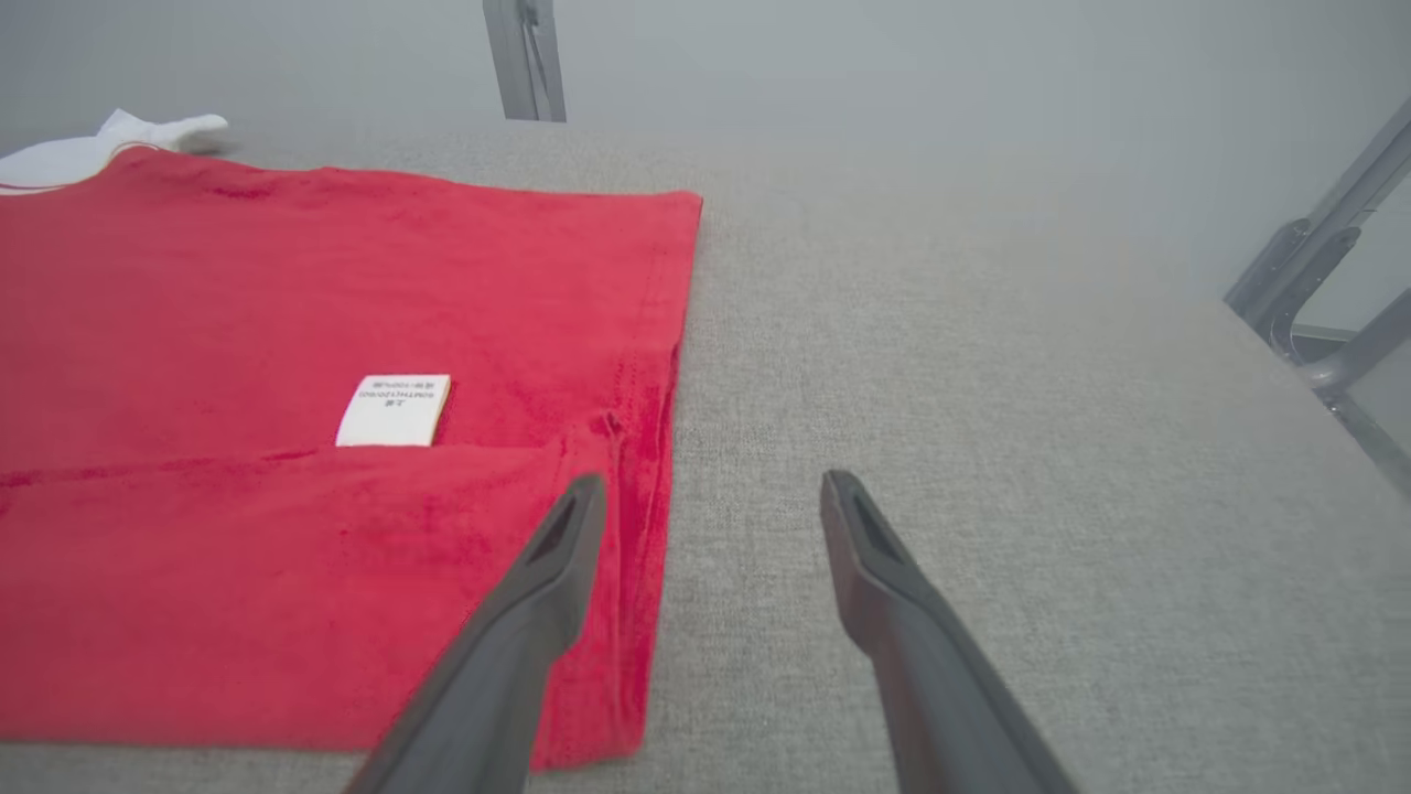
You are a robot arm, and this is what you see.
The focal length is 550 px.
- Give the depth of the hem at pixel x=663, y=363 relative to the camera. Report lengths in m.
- 0.183 meters.
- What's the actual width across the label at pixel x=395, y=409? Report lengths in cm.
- 2.8 centimeters.
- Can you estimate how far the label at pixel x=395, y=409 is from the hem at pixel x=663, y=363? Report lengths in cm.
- 8.3 centimeters.
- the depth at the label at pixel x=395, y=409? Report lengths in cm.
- 16.1 centimeters.
